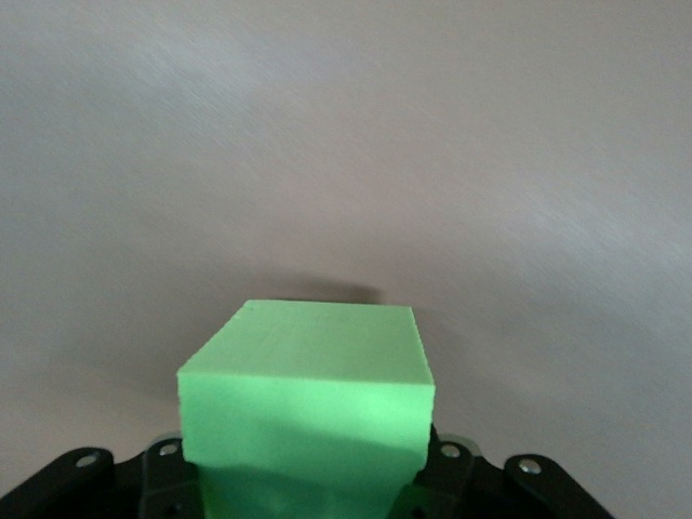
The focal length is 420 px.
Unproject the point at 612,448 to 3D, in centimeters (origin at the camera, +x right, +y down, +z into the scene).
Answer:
(11.5, 8.0, 18.1)

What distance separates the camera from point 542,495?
9.5cm

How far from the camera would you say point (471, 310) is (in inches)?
6.76

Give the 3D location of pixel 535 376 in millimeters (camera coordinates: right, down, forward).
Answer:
(79, 48, 176)

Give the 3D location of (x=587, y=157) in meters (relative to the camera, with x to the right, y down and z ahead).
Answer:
(0.091, -0.041, 0.159)

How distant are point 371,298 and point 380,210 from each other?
36 millimetres

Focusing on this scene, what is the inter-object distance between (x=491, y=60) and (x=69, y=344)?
0.684ft

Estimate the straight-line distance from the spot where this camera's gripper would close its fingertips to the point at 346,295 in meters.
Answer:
0.05

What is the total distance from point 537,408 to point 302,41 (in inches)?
6.95

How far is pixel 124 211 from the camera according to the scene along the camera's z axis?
169 mm

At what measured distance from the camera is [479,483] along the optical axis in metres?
0.10

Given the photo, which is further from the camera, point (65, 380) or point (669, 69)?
point (65, 380)

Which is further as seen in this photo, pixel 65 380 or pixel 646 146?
pixel 65 380

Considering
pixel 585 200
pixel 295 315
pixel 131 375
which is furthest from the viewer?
pixel 131 375

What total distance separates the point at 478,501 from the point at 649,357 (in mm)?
119

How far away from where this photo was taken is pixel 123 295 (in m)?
0.18

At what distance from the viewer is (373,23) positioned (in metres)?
0.15

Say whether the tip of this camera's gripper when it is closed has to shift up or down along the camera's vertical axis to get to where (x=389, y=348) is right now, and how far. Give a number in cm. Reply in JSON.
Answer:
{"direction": "up", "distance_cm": 3.9}

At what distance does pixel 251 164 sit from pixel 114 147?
5.5 centimetres

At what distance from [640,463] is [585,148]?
138mm

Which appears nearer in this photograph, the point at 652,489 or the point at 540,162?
the point at 540,162

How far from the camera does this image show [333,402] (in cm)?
9.8

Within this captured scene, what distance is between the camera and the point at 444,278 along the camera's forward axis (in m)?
0.17

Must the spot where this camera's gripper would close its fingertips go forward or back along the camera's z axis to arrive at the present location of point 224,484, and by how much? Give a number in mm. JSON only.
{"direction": "back", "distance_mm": 61}

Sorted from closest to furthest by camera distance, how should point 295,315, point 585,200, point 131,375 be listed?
point 295,315, point 585,200, point 131,375

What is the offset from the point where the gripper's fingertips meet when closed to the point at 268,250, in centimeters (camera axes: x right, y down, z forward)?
(-2.2, -6.8, 0.6)

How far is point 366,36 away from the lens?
15.4 cm
